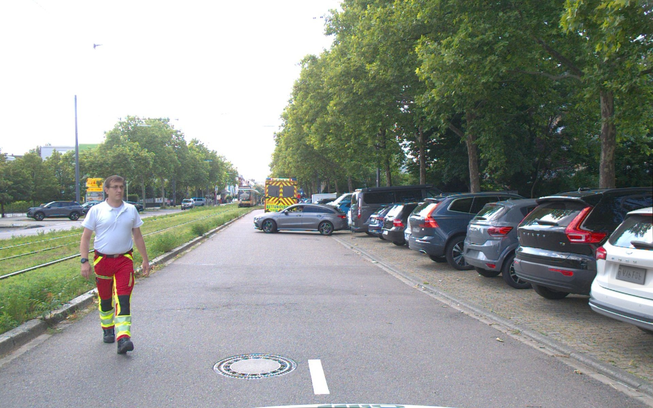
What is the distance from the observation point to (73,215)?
4602 centimetres

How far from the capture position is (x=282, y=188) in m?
36.9

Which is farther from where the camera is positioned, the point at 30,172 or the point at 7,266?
the point at 30,172

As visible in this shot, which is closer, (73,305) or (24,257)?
(73,305)

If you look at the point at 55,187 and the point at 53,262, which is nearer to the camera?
the point at 53,262

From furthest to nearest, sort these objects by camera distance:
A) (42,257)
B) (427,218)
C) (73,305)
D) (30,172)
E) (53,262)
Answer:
(30,172)
(42,257)
(53,262)
(427,218)
(73,305)

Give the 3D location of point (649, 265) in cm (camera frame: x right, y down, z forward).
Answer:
(304, 59, 525)

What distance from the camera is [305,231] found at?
28895 millimetres

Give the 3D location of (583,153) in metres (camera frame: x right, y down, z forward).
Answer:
(15.25, -2.72, 33.23)

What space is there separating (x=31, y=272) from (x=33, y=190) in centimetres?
5385

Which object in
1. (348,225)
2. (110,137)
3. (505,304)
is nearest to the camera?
(505,304)

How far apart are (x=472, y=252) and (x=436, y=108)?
1209cm

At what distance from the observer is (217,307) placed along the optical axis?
26.3ft

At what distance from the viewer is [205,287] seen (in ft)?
32.3

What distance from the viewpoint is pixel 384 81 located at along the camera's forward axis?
24400 millimetres

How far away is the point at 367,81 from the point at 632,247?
65.4ft

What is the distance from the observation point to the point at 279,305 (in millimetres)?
8238

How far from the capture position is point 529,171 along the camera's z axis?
31814mm

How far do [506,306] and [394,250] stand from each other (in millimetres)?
9255

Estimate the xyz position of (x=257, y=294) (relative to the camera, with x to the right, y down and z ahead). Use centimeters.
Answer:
(-124, 150, 920)

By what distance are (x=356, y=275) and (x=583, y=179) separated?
26011mm

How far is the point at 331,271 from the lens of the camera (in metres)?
12.4

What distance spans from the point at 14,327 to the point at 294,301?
388 cm
